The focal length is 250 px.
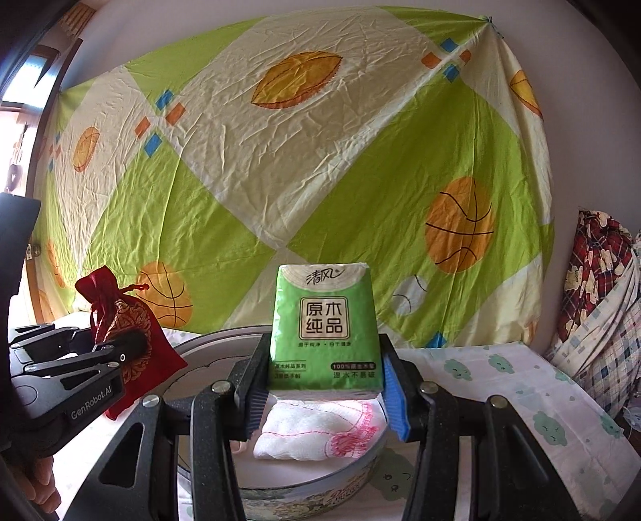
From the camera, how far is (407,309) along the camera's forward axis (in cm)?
40.1

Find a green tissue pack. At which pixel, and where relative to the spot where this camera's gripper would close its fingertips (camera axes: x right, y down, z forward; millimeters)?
(325, 329), offset (0, -13, -23)

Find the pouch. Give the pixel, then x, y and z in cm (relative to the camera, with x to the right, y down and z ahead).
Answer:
(128, 321), at (-14.4, 3.3, 13.8)

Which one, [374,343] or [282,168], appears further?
[282,168]

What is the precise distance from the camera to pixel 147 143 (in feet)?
1.100

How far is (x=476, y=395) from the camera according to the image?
26.0cm

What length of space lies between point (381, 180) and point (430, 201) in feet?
0.286

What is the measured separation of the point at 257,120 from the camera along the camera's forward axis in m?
0.327

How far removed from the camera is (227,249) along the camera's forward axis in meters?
0.381

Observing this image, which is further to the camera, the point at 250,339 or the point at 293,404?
the point at 250,339

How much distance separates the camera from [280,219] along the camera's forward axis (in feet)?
1.201

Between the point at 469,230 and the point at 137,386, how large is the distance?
472mm

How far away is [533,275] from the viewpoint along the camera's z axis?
12.70 inches

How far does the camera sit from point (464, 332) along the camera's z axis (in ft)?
1.302

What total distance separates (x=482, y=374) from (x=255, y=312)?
40.2cm

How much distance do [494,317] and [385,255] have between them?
0.255m

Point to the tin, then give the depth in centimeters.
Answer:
[305, 485], 10.7 centimeters

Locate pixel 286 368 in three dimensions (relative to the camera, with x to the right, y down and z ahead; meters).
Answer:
(-0.015, 0.038, 0.096)

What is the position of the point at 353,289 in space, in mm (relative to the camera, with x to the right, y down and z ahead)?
(15, 7, 118)
